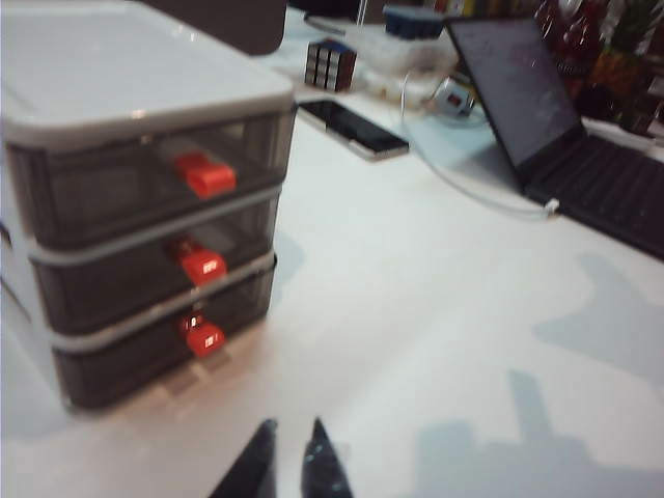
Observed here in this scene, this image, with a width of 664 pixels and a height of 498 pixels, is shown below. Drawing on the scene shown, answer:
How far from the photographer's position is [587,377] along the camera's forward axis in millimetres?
329

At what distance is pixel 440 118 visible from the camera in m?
0.718

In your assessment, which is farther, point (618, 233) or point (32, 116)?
point (618, 233)

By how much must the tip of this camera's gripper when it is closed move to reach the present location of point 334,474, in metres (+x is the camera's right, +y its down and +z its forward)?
(0.008, 0.000, -0.015)

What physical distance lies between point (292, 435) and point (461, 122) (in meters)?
0.586

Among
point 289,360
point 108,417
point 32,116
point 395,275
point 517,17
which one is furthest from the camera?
point 517,17

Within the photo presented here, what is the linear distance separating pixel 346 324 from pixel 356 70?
1.789ft

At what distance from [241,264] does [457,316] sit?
0.573 feet

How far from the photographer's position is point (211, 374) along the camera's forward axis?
27.8 centimetres

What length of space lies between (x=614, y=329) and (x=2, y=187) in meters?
0.410

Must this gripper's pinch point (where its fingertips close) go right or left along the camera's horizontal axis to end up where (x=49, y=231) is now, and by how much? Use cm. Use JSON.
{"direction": "left", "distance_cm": 10.2}

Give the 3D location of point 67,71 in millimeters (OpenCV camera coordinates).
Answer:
(-115, -76, 200)

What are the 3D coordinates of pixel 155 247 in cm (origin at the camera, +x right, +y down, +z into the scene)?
(-8.6, -0.1, 21.9)

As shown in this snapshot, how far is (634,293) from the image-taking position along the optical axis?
0.425m

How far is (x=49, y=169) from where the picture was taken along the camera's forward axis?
167 mm

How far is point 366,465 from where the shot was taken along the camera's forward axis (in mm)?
249

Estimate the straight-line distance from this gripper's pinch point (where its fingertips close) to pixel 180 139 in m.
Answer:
0.139

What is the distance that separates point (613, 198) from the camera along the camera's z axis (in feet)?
1.820

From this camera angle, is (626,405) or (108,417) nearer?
(108,417)

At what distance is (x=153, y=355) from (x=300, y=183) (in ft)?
0.895

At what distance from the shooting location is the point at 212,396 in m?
0.266

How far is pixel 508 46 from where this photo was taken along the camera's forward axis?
2.021 ft

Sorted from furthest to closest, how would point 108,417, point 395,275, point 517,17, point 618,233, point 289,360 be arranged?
point 517,17
point 618,233
point 395,275
point 289,360
point 108,417

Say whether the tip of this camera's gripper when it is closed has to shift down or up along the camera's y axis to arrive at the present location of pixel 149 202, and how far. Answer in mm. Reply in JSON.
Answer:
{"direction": "up", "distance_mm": 58}

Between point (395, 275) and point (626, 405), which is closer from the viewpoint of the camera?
point (626, 405)

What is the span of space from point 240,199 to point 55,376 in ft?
0.410

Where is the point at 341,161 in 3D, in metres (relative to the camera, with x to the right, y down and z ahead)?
(0.001, -0.103, 0.543)
